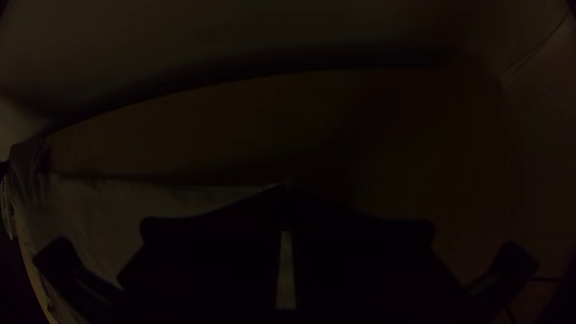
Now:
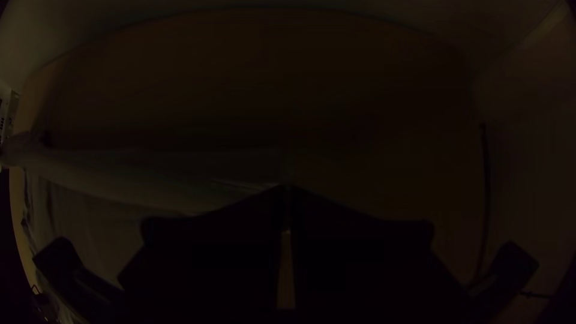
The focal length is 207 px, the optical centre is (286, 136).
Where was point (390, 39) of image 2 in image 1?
[444, 93]
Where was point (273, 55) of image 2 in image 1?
[291, 172]
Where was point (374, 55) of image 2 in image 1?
[431, 132]
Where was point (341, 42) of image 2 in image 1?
[389, 122]
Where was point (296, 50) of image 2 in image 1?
[325, 156]
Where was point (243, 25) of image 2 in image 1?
[230, 113]
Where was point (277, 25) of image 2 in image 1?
[286, 106]
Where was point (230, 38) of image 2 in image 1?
[215, 144]
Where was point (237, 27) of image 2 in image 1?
[222, 120]
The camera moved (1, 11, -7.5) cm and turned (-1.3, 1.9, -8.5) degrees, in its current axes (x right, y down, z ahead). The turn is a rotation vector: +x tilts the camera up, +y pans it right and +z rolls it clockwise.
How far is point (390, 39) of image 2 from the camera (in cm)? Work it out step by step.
Same point in image 1: (444, 93)
Lens distortion: too large to triangulate
Depth ≈ 23.1 cm
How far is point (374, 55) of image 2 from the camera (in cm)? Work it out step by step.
Same point in image 1: (431, 132)
Lens distortion: too large to triangulate
Depth ≈ 22.2 cm
